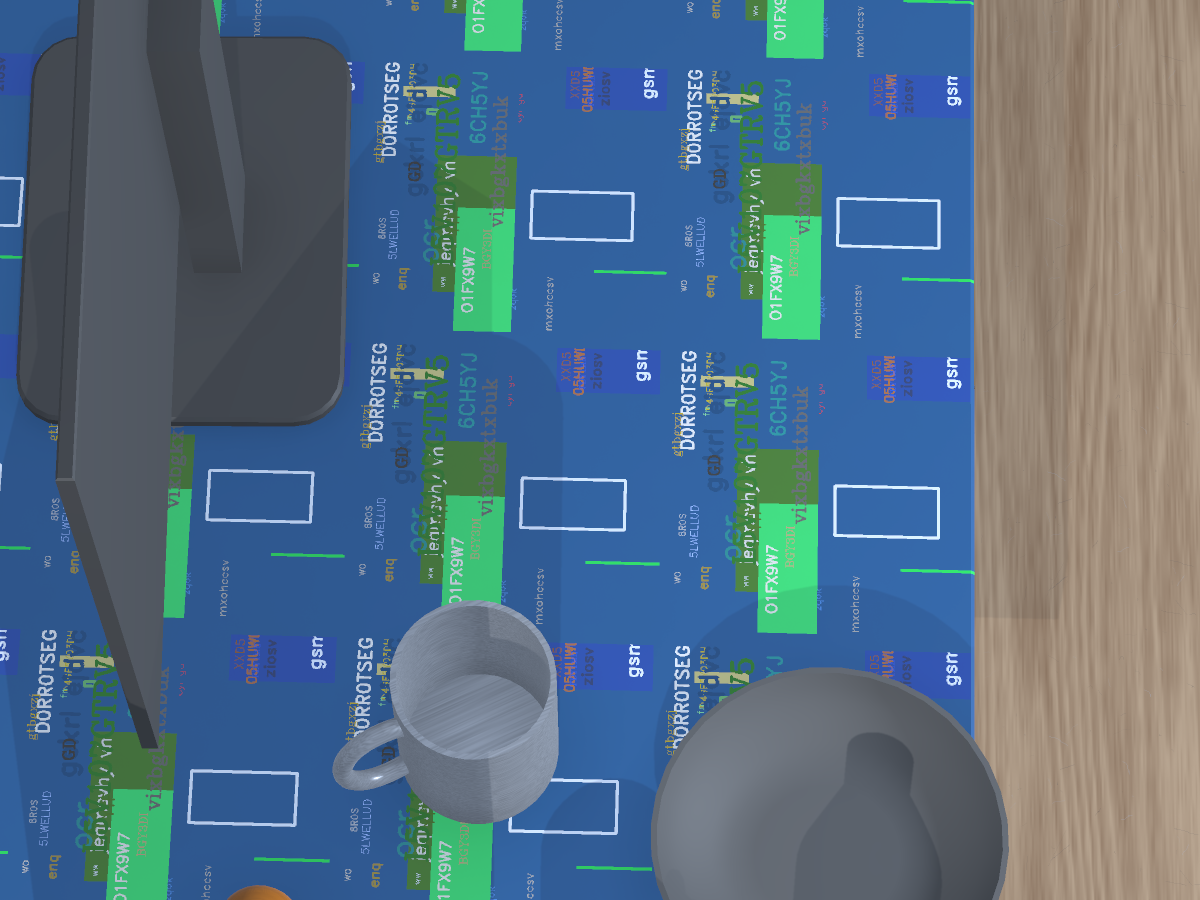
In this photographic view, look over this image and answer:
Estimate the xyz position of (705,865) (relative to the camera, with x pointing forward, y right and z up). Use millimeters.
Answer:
(2314, 53, -207)

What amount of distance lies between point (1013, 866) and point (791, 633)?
2.409 feet

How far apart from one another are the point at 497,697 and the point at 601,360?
19.2cm

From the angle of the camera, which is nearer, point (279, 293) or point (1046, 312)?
point (279, 293)

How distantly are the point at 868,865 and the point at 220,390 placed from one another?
0.42 meters

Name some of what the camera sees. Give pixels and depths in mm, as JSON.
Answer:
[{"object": "mug", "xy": [466, 707], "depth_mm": 2350}]

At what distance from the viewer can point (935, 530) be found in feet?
7.83

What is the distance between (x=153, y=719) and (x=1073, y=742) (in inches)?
39.59

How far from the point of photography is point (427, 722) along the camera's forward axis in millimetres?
2347

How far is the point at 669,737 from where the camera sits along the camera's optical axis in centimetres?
234.9

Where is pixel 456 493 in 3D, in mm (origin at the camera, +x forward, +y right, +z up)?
(2394, -74, -22)

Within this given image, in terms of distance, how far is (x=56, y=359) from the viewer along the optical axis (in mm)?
2410

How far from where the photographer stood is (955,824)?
2318mm

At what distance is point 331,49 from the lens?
2.47 metres

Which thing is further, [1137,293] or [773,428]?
[1137,293]

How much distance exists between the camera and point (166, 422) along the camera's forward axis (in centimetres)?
229.5

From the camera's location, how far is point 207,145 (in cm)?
227.4

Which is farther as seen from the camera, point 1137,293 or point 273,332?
point 1137,293
